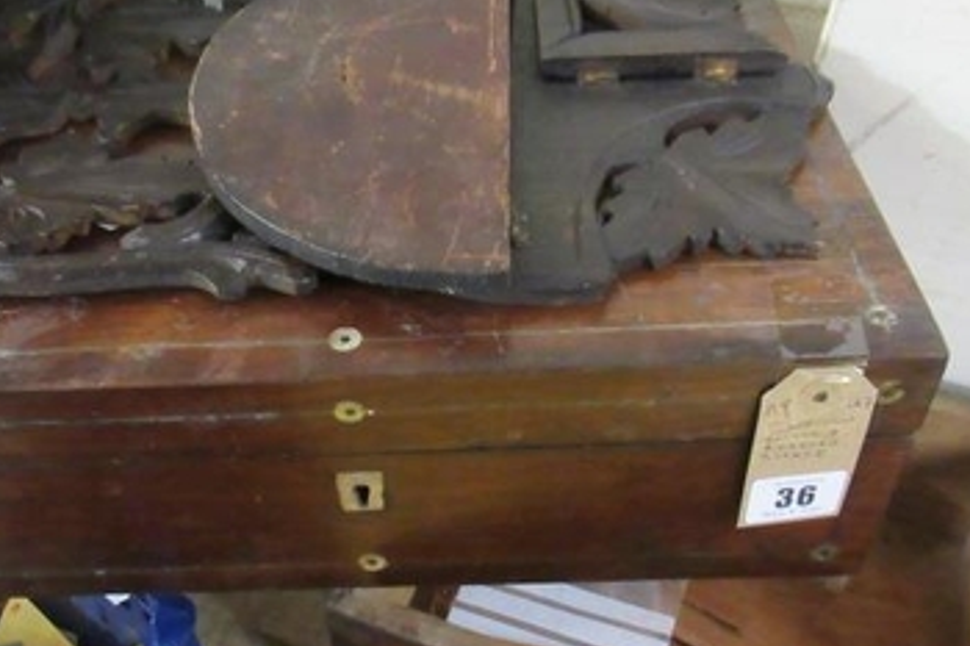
**The mahogany box near [356, 420] is how far from the camera? A rough figure will do. Say it as you would aloud.**
fifty-three centimetres

**Quick one: depth of the white paper tag near [807, 444]? A rough figure will do. Say it as you would aloud.**
fifty-four centimetres

**what is distance between the white paper tag near [807, 444] and the mahogany box near [356, 420]
A rough figure will do. Say it as you would aloud.**
seventeen centimetres

**I'm trying to figure out if the spot at [899, 84] or the spot at [156, 187] is closer to the camera. Which?**
the spot at [156, 187]

**The spot at [860, 95] — depth? A rough figure will do. Say it as you would aloud.**
sixty-seven centimetres

**I'd like to know the distance between the spot at [156, 187] and the spot at [860, 95]. A rough figure will do. Say it as you would aloud.**
thirty-three centimetres

**Length of the straight line joining the spot at [899, 84] and the spot at [541, 198]? A rough figure will do. Say it as you would aloud.**
twenty-one centimetres

**Tell me the distance between the camera and the spot at [541, 198]. A rough figure will do. Say it as you would aloud.**
fifty-five centimetres

